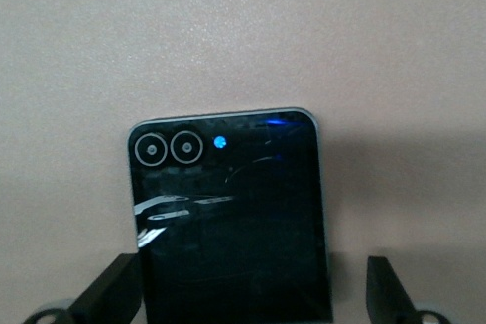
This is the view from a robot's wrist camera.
What does the arm have to do, in the gripper's frame, to bring its fingertips to the small squarish black phone at (228, 219)?
Left 0.4 inches, up 1.1 inches, back 0.6 inches
